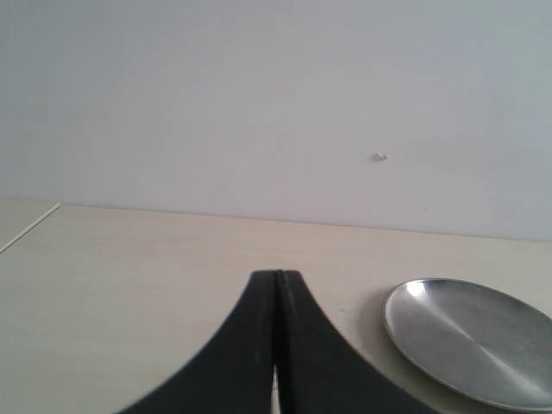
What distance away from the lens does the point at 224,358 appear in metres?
0.074

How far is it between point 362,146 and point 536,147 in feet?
0.854

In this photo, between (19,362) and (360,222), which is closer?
(19,362)

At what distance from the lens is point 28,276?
1.691 feet

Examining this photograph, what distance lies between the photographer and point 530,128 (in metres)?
0.636

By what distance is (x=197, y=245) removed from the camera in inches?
24.20

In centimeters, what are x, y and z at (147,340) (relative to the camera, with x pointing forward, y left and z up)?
(42.8, 12.7, -15.3)

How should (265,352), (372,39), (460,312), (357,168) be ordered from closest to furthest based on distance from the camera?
(265,352), (460,312), (372,39), (357,168)

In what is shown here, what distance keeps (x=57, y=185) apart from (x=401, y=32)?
57.7 cm

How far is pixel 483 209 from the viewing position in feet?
2.270

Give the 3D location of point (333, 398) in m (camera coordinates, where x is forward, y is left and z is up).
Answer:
(0.062, -0.008, -0.030)

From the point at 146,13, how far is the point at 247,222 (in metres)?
0.342

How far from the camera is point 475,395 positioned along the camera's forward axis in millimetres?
370

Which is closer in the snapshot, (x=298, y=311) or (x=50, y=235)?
(x=298, y=311)

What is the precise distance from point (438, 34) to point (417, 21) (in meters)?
0.035

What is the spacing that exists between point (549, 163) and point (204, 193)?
0.539 meters

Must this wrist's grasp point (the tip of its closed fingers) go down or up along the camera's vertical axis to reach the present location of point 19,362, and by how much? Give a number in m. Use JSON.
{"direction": "down", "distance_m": 0.128}

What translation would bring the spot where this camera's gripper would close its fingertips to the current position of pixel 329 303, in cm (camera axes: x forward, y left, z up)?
(38.8, -6.4, -10.6)

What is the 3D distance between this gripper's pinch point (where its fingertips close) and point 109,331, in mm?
377

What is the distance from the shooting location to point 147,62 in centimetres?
60.8

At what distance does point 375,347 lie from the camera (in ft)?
1.453

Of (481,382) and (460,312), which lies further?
(460,312)

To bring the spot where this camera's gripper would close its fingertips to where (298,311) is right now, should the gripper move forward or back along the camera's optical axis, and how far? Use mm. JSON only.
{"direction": "back", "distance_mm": 28}

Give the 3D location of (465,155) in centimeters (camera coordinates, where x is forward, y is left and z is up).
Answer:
(65.5, -29.3, 5.0)

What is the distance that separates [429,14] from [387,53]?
0.070 m

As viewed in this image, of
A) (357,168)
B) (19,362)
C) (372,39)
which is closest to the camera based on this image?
(19,362)

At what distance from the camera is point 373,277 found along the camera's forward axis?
1.863ft
